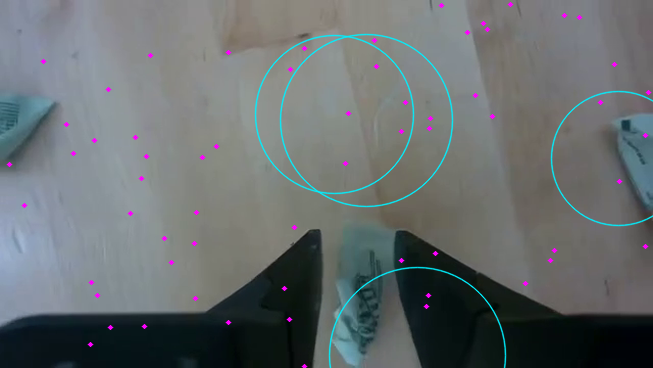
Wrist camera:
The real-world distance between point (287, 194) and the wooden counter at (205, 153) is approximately 1.3 inches.
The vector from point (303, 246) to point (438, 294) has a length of 1.5 inches.
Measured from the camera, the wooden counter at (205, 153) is 4.8 inches away.
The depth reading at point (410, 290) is 3.5 inches.
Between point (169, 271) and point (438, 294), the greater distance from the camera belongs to point (169, 271).
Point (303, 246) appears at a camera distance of 3.6 inches.
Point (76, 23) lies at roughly 4.8 inches from the camera.
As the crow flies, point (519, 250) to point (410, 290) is 2.2 inches.
